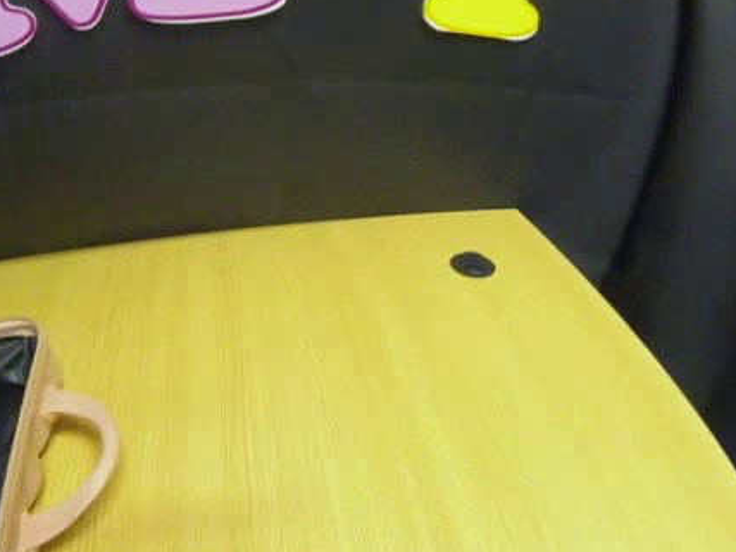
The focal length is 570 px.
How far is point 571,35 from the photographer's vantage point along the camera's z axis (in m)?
0.64

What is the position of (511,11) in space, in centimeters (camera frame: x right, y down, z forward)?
(19.5, -36.3, 58.8)

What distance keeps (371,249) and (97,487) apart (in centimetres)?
48.2

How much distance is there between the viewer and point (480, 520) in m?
0.38

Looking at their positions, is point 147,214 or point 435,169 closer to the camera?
point 147,214

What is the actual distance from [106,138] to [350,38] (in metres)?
0.29

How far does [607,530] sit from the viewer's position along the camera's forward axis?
37.2cm

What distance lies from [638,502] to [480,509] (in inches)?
5.92

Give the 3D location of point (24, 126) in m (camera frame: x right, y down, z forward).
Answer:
(-0.344, -0.194, 0.482)

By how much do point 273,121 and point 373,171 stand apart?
15.3 cm

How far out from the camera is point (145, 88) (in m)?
0.51

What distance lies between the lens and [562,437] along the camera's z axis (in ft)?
1.50

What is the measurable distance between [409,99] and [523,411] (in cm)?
40.9

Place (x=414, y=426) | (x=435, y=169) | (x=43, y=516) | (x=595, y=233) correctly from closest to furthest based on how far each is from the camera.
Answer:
1. (x=43, y=516)
2. (x=414, y=426)
3. (x=435, y=169)
4. (x=595, y=233)

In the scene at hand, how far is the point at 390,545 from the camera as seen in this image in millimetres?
353

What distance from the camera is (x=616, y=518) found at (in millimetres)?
382

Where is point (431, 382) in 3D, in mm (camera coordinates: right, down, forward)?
(62, 110, 508)

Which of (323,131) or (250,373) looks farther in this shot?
(323,131)

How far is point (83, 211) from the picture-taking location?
0.59 meters

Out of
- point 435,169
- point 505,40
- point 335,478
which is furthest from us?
point 435,169

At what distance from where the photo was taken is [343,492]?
39.2cm

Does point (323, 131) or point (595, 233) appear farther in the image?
point (595, 233)

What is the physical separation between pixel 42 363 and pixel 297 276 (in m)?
0.32
